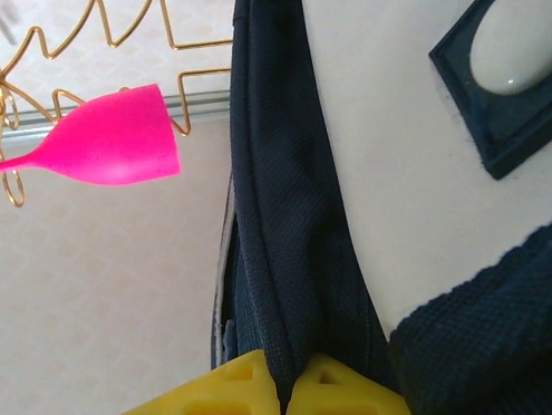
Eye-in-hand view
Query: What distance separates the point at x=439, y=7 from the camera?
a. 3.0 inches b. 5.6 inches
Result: a
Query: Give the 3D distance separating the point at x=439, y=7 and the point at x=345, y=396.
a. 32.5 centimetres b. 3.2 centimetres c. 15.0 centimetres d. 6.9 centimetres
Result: d
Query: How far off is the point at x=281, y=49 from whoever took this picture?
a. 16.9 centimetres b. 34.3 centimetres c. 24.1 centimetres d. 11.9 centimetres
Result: d
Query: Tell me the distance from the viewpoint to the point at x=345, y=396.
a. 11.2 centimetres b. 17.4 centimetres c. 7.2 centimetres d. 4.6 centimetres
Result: c
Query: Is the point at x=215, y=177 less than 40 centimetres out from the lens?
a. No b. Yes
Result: a
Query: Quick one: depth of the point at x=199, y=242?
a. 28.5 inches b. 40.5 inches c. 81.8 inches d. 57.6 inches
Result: a
